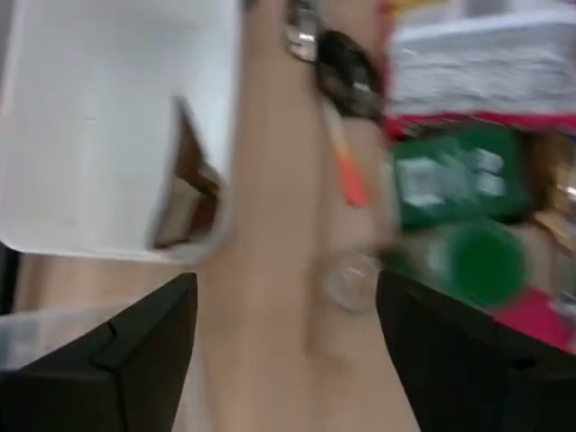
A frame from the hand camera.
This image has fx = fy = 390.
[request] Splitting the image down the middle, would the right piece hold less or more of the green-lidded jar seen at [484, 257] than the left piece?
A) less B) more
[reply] B)
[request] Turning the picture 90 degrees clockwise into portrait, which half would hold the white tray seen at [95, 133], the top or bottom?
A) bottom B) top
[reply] B)
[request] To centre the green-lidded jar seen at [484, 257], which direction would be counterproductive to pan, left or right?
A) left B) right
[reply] A)
